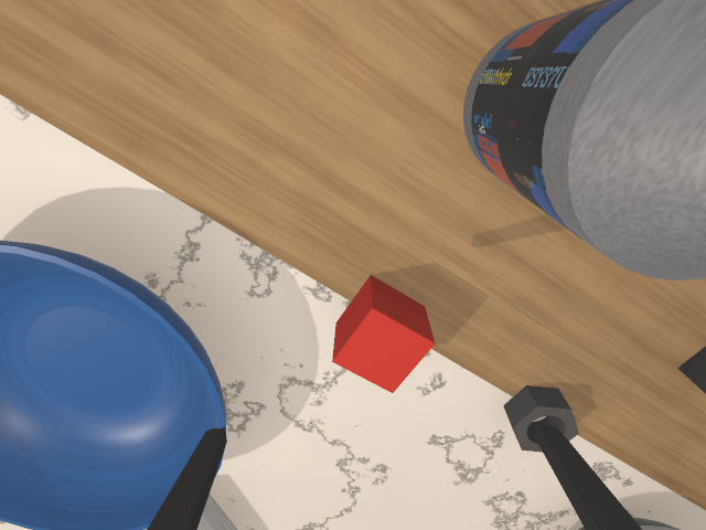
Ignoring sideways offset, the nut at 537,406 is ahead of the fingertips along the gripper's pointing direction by 8.2 centimetres.
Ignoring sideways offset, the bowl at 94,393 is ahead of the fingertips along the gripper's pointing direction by 10.5 centimetres.
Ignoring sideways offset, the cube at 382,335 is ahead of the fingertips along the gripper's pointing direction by 6.6 centimetres.
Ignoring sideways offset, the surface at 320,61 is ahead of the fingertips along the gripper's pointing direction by 9.6 centimetres.
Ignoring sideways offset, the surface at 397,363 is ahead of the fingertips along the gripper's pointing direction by 6.6 centimetres.
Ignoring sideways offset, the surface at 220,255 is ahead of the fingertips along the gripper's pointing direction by 10.3 centimetres.
